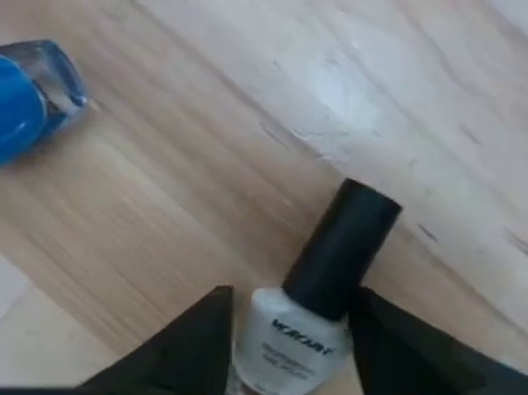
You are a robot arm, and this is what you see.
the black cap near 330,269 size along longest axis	2.9 centimeters.
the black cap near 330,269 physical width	1.3 centimeters.
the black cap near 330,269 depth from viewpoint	8.7 centimeters.
